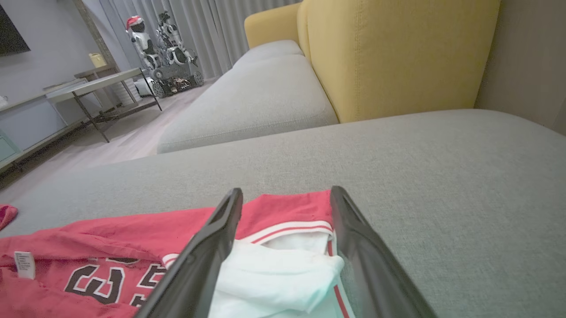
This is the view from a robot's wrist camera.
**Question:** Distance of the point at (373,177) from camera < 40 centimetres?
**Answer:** yes

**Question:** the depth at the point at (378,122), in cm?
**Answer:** about 41 centimetres

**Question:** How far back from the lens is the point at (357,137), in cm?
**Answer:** about 36 centimetres

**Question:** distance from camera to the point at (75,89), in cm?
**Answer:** about 165 centimetres

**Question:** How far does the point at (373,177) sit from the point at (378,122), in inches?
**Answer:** about 7 inches

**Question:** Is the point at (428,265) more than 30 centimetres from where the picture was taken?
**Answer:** no

